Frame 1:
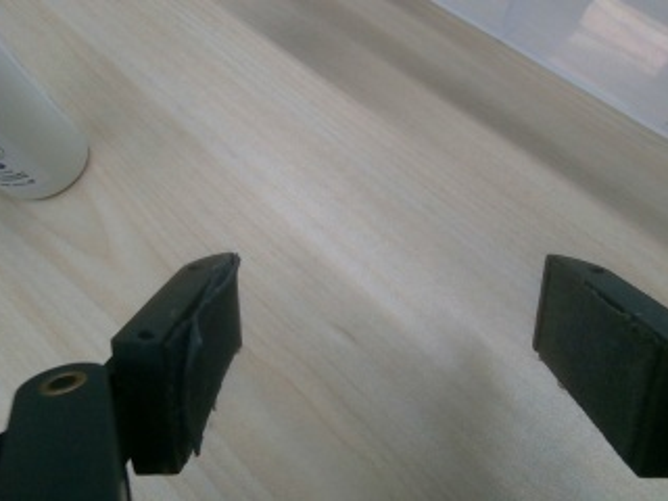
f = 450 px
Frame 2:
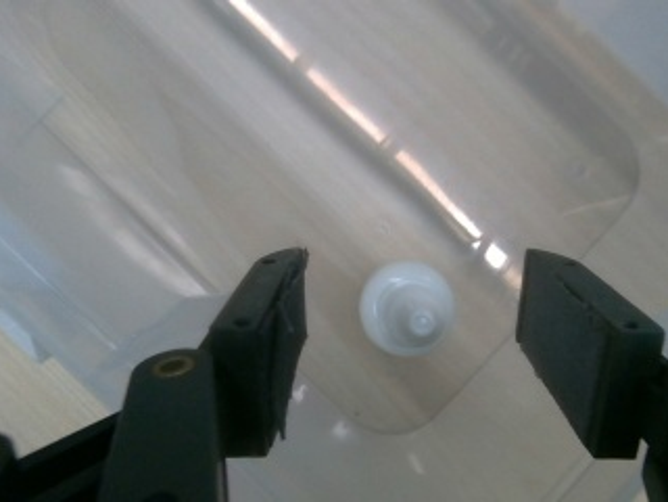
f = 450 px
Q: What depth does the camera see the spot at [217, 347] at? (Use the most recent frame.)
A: 7.2 cm
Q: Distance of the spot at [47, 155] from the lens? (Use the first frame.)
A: 14.0 cm
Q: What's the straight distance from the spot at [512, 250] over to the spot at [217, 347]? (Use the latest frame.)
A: 15.5 cm
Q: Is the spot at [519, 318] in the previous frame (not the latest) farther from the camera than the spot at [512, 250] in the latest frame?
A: no
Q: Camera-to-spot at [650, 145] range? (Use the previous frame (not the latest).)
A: 14.8 cm
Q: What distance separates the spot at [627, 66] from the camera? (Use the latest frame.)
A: 19.0 cm
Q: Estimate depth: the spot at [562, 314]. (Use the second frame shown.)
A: 8.4 cm
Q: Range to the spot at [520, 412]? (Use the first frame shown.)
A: 12.0 cm
